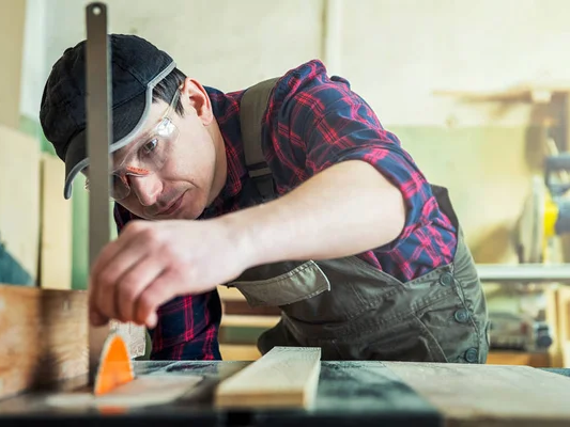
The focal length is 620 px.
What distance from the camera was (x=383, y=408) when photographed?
0.60 m

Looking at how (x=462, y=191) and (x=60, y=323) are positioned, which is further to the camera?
(x=462, y=191)

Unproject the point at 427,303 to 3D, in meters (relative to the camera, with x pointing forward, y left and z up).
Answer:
(1.40, -0.32, -0.20)

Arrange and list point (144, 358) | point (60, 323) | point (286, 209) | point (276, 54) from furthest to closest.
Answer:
point (276, 54) → point (144, 358) → point (60, 323) → point (286, 209)

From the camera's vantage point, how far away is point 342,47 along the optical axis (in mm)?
2956

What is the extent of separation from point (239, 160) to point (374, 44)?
1782mm

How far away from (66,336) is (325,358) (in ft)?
2.36

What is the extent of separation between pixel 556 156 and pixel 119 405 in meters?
2.68

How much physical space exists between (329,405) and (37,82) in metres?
2.74

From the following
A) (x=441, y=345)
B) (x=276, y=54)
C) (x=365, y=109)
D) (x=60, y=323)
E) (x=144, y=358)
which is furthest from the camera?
(x=276, y=54)

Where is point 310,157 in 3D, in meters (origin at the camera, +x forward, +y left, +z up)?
(1.13, -0.05, 0.10)

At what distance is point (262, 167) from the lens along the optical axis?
141 cm

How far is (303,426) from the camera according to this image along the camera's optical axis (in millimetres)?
576

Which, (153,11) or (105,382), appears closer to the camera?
(105,382)

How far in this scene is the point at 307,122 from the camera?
3.91 feet

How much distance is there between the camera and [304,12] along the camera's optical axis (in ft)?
9.48

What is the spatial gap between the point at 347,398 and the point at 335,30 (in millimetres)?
2466

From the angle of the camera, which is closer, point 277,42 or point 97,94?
point 97,94

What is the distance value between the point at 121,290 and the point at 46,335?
28cm

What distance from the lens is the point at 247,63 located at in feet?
8.94

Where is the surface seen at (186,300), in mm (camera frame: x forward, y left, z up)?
(1594, 254, -225)

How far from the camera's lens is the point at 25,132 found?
2.83m

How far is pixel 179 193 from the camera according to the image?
1379mm
